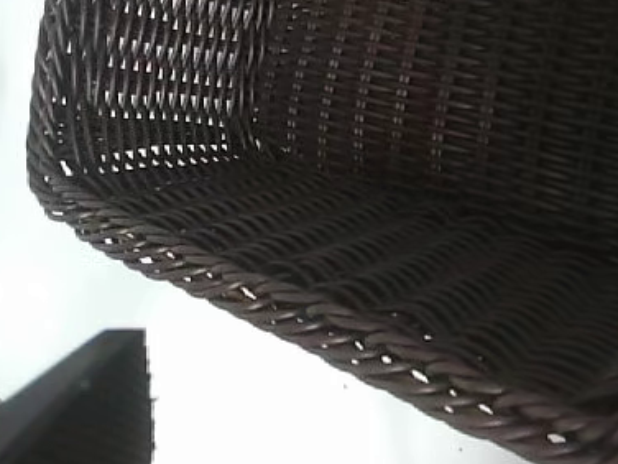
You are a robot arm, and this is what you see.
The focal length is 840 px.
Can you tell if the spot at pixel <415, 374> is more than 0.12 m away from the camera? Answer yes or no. Yes.
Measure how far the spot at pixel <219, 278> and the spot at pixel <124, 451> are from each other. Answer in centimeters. Approximately 13.5 cm.
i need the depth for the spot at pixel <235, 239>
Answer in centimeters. Approximately 27.9 cm.
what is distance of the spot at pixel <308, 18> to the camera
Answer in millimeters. Approximately 378 mm.
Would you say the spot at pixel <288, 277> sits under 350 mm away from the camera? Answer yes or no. Yes.
